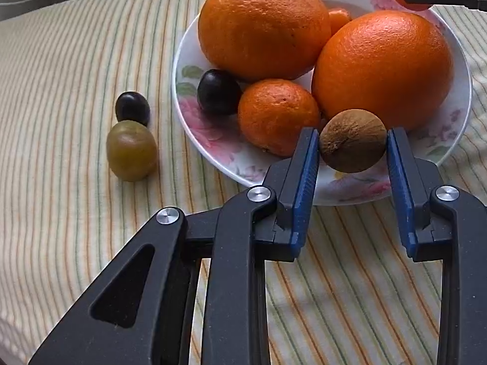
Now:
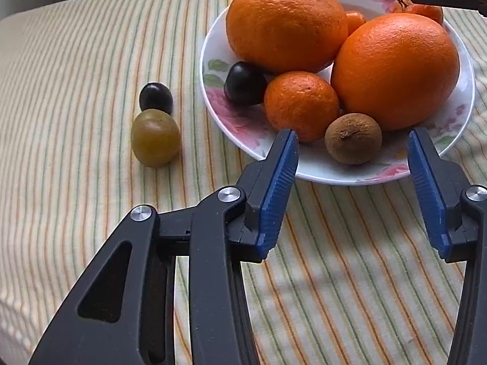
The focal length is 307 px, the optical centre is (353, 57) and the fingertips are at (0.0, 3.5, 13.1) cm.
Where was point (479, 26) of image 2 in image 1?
[477, 21]
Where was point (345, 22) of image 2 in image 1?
[326, 22]
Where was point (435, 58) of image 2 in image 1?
[425, 60]
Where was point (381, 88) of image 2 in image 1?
[365, 96]
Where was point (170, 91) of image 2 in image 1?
[147, 100]
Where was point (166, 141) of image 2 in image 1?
[141, 155]
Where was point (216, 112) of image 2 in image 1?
[188, 125]
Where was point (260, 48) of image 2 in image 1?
[232, 54]
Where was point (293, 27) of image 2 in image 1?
[266, 30]
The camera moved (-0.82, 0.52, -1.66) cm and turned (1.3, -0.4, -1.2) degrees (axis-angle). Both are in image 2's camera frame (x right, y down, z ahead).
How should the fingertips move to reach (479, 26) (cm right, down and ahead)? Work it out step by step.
In image 1: (477, 21)
Lens distortion: small
With the camera's turn undone = (477, 21) rotated by (-1.3, 0.4, 1.2) degrees = (480, 31)
Shift in y = 31 − 26 = 5 px, too small to triangulate
Depth ≈ 29.2 cm
Right of the camera ≈ 12.7 cm
Down from the camera ≈ -3.2 cm
Offset = (right, down, depth) − fingertips = (12.7, -3.2, 29.2) − (0.0, 3.5, 13.1) = (12.7, -6.7, 16.1) cm
Between the fingers? no
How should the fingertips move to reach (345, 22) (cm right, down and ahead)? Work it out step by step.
In image 1: (326, 22)
Lens distortion: small
With the camera's turn undone = (326, 22) rotated by (-1.3, 0.4, 1.2) degrees = (329, 29)
Shift in x = 329 − 345 = -16 px
Pixels from centre = 329 − 353 = -24 px
Depth = (focal length × move right − pixels from centre × move ahead) / shift = (307 × (-0.82) − (-24) × (-1.66)) / (-16) = (-251.74 − 39.84) / (-16) = -291.58 / (-16) = 18.2 cm
Right of the camera = (x − centre x) × depth / focal length = (345 − 353) × 18.2 / 307 = -0.5 cm
Down from the camera = (y − centre y) × depth / focal length = (22 − 57) × 18.2 / 307 = -2.1 cm
Offset = (right, down, depth) − fingertips = (-0.5, -2.1, 18.2) − (0.0, 3.5, 13.1) = (-0.5, -5.6, 5.1) cm
Between the fingers? no
